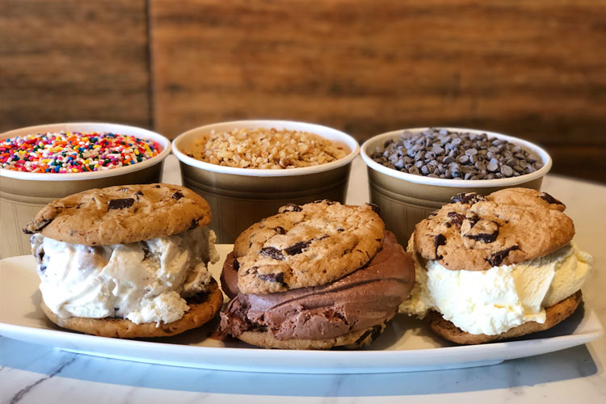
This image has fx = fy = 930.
distance camera the chocolate chip cookie at (122,214)
(A) 189 millimetres
(B) 427 millimetres
(C) 125 millimetres
(D) 284 millimetres
(B) 427 millimetres
The ice cream sandwich at (127,261) is less than 170 millimetres from camera, true?
(A) Yes
(B) No
(B) No
What distance is there between the ice cream sandwich at (127,261) and the chocolate ice cream at (322,300)?
(A) 50 millimetres
(B) 90 millimetres
(C) 28 millimetres
(D) 160 millimetres
(B) 90 millimetres
does the bowl of chocolate chips at (444,170) exceed 800 millimetres in distance from the camera
(A) Yes
(B) No
(B) No
How far away from the viewer does the chocolate ice cream at (322,300) sit?
(A) 199 millimetres
(B) 46 millimetres
(C) 412 millimetres
(D) 96 millimetres
(C) 412 millimetres
Could you estimate how far the bottom cookie at (145,330) is from the camera?
(A) 1106 millimetres
(B) 423 millimetres
(C) 684 millimetres
(B) 423 millimetres
Say whether the surface at (0,198) is located less than 1000 millimetres from the camera that shot this.
(A) No
(B) Yes
(B) Yes
Going by depth from the camera, is the surface at (140,323) the nearer one relative to the surface at (490,176)?
(A) No
(B) Yes
(B) Yes
